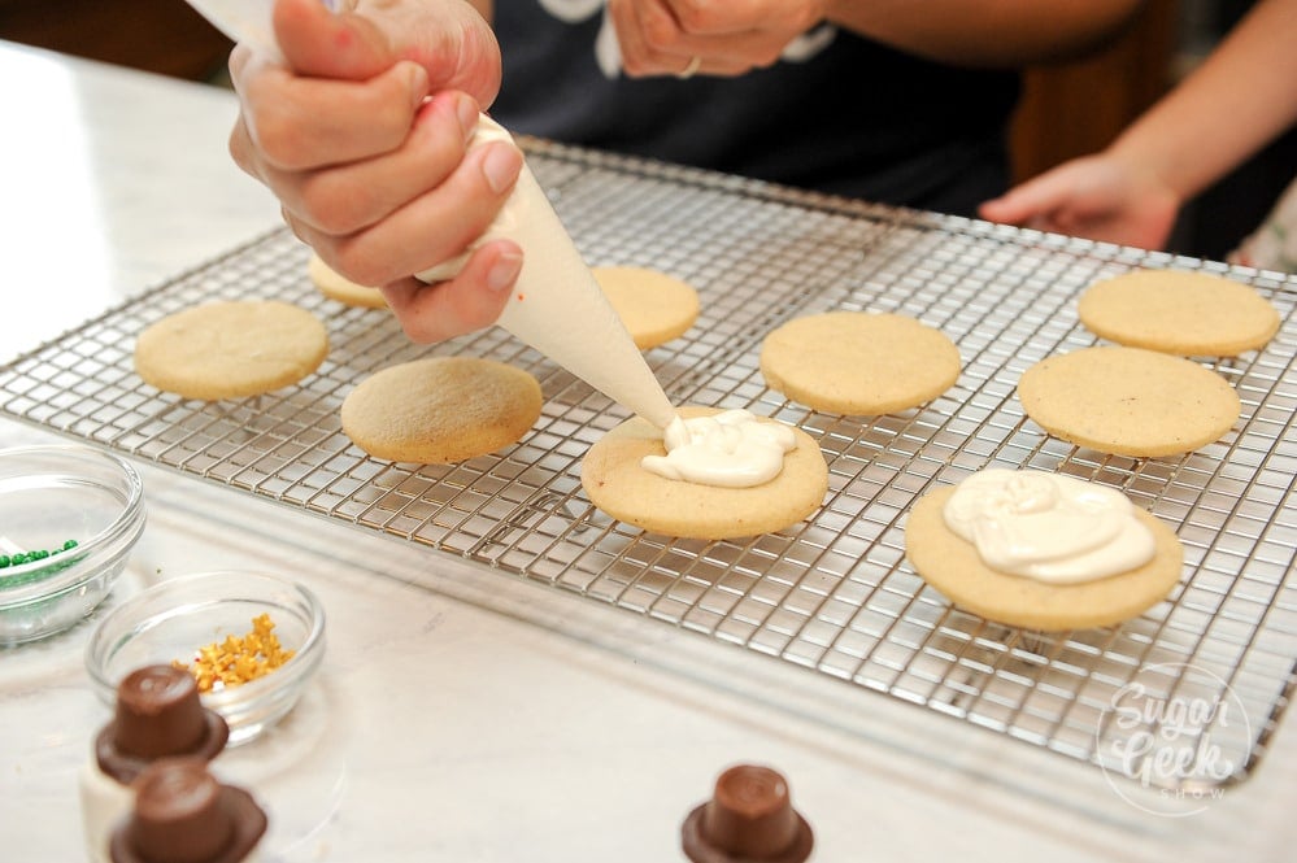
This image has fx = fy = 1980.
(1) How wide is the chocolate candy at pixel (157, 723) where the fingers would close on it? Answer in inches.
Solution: Approximately 1.1 inches.
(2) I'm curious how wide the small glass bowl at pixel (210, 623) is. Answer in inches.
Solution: Approximately 2.5 inches.
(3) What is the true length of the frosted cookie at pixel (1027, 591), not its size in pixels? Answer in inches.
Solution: Approximately 2.8 inches.
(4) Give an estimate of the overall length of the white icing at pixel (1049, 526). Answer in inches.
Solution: Approximately 2.3 inches.
